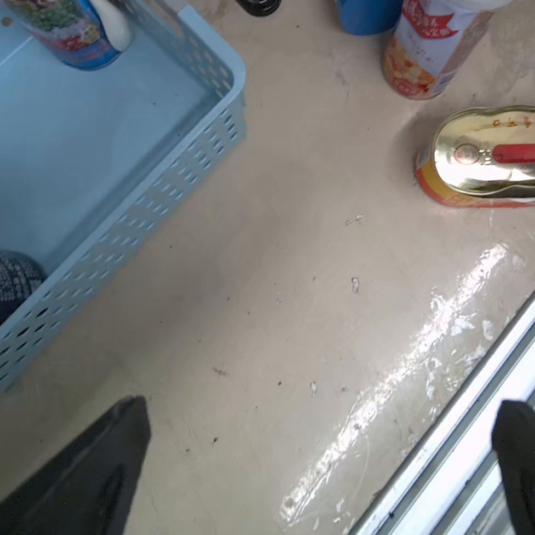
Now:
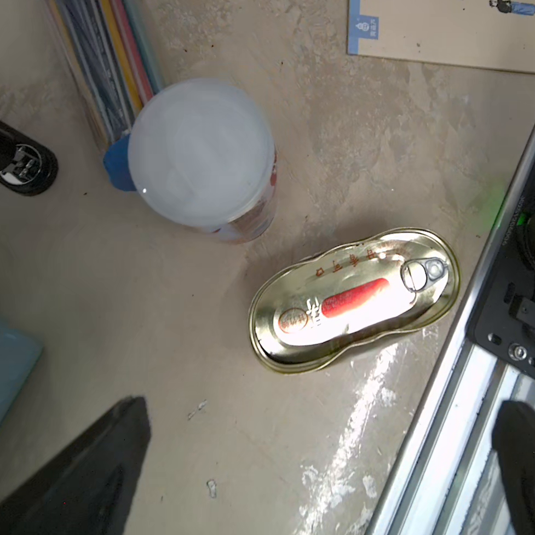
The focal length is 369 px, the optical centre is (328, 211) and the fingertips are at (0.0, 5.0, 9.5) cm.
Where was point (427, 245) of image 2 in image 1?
out of view
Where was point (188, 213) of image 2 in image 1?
out of view
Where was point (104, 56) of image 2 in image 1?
out of view
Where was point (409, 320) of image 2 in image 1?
out of view
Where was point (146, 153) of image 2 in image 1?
out of view
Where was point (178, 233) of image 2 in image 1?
[366, 76]
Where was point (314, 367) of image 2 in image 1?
[478, 198]
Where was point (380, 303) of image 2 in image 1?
out of view
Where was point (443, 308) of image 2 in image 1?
out of view
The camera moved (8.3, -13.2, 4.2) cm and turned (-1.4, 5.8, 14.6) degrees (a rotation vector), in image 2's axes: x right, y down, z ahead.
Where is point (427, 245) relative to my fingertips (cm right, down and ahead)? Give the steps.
In image 1: out of view, so can't triangulate
Estimated depth ≈ 25.2 cm
Right of the camera = (x − centre x) × depth ÷ focal length = (427 − 328) × 25.2 ÷ 369 = 6.8 cm
Down from the camera = (y − centre y) × depth ÷ focal length = (245 − 211) × 25.2 ÷ 369 = 2.3 cm
From the fingertips = (right, down, depth) − fingertips = (6.8, 2.3, 25.2) − (0.0, 5.0, 9.5) = (6.8, -2.7, 15.7) cm
Between the fingers? no
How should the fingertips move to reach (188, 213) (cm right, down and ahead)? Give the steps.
In image 1: out of view, so can't triangulate
Estimated depth ≈ 15.9 cm
Right of the camera = (x − centre x) × depth ÷ focal length = (188 − 328) × 15.9 ÷ 369 = -6.0 cm
Down from the camera = (y − centre y) × depth ÷ focal length = (213 − 211) × 15.9 ÷ 369 = 0.1 cm
From the fingertips = (right, down, depth) − fingertips = (-6.0, 0.1, 15.9) − (0.0, 5.0, 9.5) = (-6.0, -4.9, 6.4) cm
Between the fingers? no
